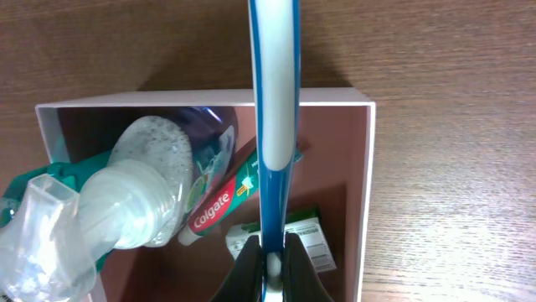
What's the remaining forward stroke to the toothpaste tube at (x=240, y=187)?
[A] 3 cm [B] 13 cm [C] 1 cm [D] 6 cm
B
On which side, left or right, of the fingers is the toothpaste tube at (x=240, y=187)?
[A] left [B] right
A
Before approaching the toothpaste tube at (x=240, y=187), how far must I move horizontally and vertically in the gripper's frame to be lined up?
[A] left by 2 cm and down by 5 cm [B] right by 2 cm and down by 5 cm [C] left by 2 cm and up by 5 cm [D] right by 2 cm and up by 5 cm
A
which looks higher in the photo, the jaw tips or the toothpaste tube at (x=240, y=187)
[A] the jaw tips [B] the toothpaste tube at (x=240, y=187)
B
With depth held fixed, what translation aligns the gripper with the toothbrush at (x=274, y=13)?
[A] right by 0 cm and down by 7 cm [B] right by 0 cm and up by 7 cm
B
